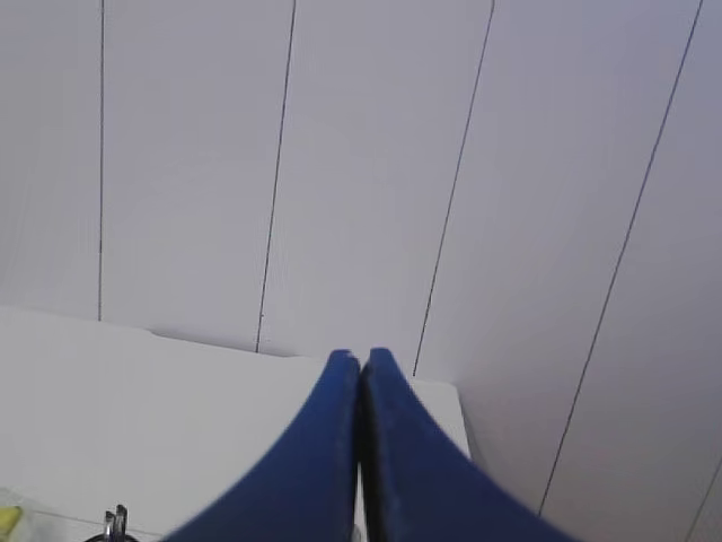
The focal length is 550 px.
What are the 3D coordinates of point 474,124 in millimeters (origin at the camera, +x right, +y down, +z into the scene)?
(227, -255, 1133)

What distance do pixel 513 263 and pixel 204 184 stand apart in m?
0.70

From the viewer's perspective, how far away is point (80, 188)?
1.26 metres

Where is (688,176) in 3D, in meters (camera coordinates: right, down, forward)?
(0.661, -0.148, 1.135)

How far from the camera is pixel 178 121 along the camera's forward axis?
1174 millimetres

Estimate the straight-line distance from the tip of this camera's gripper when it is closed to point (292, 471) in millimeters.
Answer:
48

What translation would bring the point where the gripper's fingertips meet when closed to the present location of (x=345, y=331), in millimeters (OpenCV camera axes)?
(-41, 170, 1205)

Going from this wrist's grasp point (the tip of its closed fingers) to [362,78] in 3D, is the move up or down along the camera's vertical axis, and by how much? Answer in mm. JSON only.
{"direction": "up", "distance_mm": 368}

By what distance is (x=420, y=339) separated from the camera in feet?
4.31

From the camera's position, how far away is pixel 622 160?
1.14m

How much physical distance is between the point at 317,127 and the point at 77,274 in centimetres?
70.0

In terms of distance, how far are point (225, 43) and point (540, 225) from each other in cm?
75.3

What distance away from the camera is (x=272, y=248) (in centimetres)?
126.3

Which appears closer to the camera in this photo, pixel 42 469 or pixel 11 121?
pixel 42 469

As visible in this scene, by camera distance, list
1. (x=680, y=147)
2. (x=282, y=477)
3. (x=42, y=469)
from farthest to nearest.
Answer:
(x=680, y=147), (x=42, y=469), (x=282, y=477)

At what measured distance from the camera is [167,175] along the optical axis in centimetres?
122.2

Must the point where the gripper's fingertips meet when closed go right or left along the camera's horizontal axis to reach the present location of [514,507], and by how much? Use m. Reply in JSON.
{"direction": "right", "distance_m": 0.019}

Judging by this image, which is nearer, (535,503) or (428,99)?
(428,99)

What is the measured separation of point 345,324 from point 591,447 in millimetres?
681

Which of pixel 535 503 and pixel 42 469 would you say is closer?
pixel 42 469

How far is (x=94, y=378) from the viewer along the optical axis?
1.18 meters

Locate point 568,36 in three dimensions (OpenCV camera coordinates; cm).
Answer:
(39.0, -40.6, 106.4)

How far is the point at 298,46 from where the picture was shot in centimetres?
109.9

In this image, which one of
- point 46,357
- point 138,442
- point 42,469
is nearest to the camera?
point 42,469

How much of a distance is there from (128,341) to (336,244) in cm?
56.5

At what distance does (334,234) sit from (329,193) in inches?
3.70

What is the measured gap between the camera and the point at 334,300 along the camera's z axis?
4.260 feet
